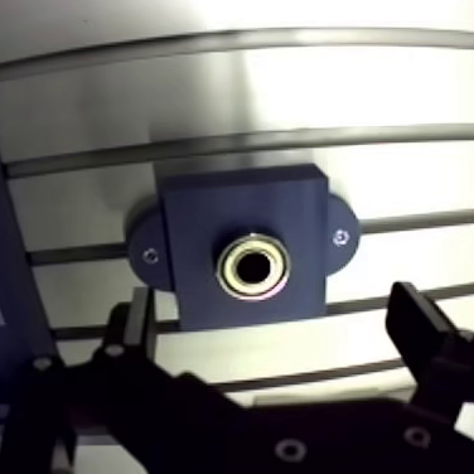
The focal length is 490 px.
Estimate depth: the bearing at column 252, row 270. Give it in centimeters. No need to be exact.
23 cm

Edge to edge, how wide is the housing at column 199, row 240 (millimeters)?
76 mm

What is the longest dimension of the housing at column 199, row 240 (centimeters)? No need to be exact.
12 cm

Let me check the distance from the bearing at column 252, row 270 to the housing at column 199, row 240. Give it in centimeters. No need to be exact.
3 cm

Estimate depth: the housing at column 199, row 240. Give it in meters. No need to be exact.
0.22 m

